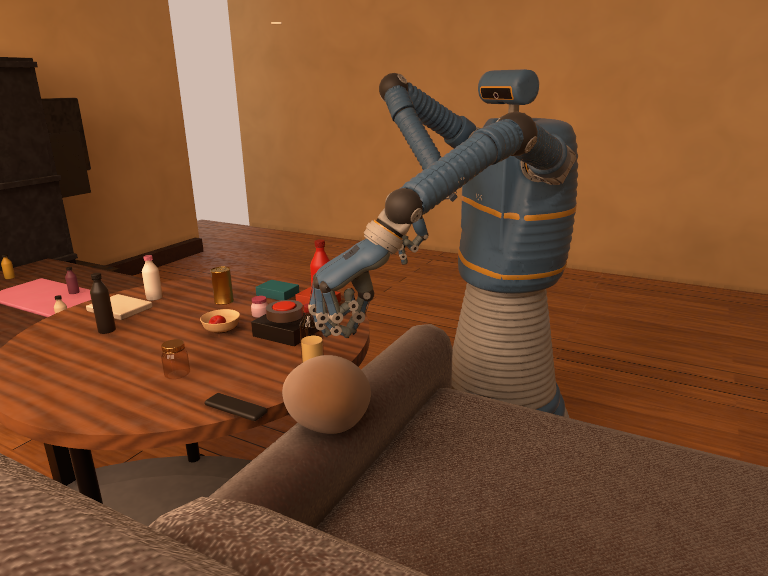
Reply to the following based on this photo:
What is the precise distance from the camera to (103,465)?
7.758 ft

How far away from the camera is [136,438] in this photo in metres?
1.249

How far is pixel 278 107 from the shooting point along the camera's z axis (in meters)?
5.650

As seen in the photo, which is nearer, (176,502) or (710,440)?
(176,502)

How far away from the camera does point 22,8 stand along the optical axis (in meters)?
3.755

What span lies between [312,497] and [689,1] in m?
4.164

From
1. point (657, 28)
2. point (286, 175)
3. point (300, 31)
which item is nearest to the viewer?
point (657, 28)

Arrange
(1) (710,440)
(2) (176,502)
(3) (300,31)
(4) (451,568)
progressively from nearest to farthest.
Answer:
(4) (451,568), (2) (176,502), (1) (710,440), (3) (300,31)

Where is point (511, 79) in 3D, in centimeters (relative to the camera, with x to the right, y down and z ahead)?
(43.2, -70.6, 190.8)

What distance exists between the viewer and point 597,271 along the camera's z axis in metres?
4.642

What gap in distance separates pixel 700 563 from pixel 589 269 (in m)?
3.792

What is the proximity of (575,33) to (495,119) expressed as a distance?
261.1 cm

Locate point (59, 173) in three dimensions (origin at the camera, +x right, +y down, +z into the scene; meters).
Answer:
(-2.145, -0.757, 3.723)

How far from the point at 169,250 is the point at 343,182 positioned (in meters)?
1.753

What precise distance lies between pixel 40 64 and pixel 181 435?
3.775 m

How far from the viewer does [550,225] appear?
6.469 feet

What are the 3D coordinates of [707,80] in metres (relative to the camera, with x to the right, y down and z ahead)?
(2.231, -1.431, 3.885)

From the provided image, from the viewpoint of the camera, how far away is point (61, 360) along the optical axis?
1.588 m

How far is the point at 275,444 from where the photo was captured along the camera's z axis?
1251 millimetres

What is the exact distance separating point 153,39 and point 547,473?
15.561 ft

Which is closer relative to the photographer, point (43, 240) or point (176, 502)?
point (176, 502)

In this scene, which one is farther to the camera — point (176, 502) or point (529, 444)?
point (176, 502)

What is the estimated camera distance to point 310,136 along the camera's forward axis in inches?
219.46
